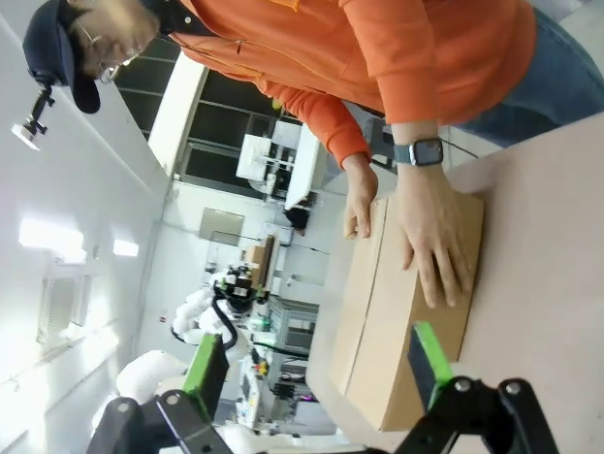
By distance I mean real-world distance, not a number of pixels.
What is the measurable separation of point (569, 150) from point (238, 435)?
3.261 ft

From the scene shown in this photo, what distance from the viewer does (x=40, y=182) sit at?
183.8 centimetres

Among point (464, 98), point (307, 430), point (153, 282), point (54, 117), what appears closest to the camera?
point (464, 98)

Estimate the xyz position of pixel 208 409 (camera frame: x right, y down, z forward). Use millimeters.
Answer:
(-33, 64, 109)

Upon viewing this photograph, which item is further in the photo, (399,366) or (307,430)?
(307,430)

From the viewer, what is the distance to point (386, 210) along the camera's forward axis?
0.57 meters

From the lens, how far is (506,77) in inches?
19.61

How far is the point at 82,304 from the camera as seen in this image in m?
2.71

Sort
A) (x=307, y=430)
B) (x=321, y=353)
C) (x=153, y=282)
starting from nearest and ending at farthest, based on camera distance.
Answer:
1. (x=321, y=353)
2. (x=307, y=430)
3. (x=153, y=282)

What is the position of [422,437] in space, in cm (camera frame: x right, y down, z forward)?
(3.1, 5.4, 7.5)

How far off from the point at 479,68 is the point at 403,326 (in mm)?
421

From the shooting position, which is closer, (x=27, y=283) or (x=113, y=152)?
(x=27, y=283)

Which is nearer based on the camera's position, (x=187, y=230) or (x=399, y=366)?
(x=399, y=366)

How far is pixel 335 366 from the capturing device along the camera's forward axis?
61.1 cm

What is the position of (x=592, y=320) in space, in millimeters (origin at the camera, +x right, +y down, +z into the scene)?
(289, 91, 255)

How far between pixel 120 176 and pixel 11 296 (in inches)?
66.66

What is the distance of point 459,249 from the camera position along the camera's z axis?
42.1 centimetres

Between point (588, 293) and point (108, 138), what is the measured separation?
124.85 inches

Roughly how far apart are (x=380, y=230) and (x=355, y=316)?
157mm

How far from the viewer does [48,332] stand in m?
2.16

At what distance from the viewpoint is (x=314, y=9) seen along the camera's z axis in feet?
1.37

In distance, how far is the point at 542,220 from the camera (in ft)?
1.17

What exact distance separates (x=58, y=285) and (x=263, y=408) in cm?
181.0
